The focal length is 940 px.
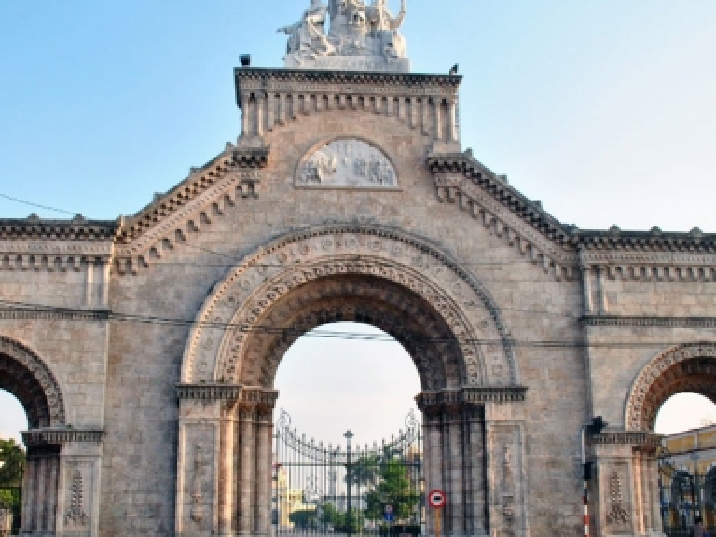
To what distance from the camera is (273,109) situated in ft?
84.6

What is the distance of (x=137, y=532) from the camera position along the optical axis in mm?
22625

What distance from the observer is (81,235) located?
23860 mm

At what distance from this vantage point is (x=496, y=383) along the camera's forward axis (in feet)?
79.8

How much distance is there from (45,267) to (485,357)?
11553 millimetres

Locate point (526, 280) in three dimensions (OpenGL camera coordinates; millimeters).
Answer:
(4490, -319, -25304)

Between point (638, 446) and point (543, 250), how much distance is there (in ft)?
18.3

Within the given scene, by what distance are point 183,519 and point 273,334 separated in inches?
210

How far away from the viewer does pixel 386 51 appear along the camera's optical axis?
1054 inches

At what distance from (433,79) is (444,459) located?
10.4 metres

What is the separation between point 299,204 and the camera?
25.2 meters

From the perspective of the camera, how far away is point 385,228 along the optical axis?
25.0 m

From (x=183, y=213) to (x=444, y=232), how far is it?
6997 mm

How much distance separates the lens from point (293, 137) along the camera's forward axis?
25675 mm

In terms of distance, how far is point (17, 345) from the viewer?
76.1ft

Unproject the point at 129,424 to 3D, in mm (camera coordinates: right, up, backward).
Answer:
(-5686, -3874, -23224)

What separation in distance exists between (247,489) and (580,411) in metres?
8.80

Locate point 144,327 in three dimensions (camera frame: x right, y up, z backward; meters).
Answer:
(-5.47, -1.50, -23.90)
